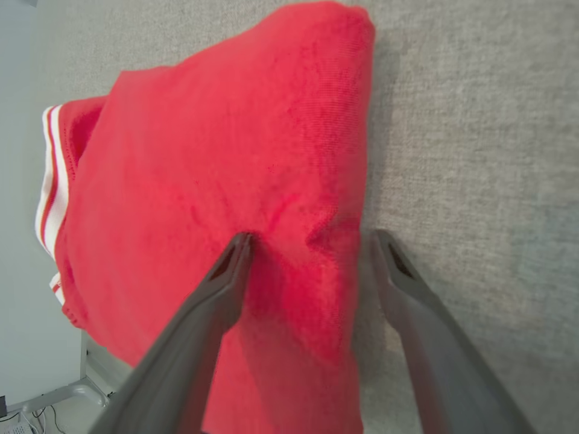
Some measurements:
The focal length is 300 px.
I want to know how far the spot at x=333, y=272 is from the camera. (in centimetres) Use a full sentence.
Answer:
The spot at x=333, y=272 lies at roughly 9.3 centimetres from the camera.
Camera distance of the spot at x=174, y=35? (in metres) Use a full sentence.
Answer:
The spot at x=174, y=35 has a depth from the camera of 0.182 metres.
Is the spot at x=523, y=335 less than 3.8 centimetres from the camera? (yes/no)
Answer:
no
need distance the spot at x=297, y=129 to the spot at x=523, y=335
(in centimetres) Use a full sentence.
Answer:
From the spot at x=297, y=129 to the spot at x=523, y=335 it is 8.9 centimetres.
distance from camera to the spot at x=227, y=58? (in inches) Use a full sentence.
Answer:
The spot at x=227, y=58 appears at a camera distance of 4.4 inches.
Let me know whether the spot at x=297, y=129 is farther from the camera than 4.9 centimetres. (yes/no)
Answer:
yes
